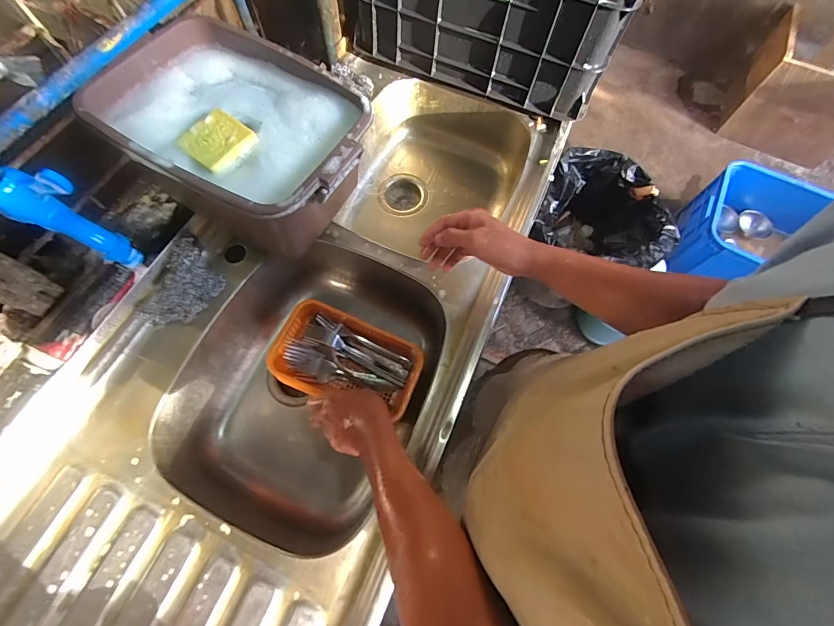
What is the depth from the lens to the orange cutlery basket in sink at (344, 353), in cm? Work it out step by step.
Opposite edges: (278, 332), (413, 392)
Real size parallel to the image plane ≈ 23.6 cm
Size in the image = √((413 − 278)² + (392 − 332)²) = 148 px
Focal length ≈ 410 px
Depth = focal length × real size / size in the image = 410 × 23.6 / 148 = 65.4 cm
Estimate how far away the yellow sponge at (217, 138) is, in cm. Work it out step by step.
Opposite edges: (194, 122), (239, 162)
Real size parallel to the image plane ≈ 8.0 cm
Size in the image = √((239 − 194)² + (162 − 122)²) = 60 px
Depth = focal length × real size / size in the image = 410 × 8.0 / 60 = 54.7 cm
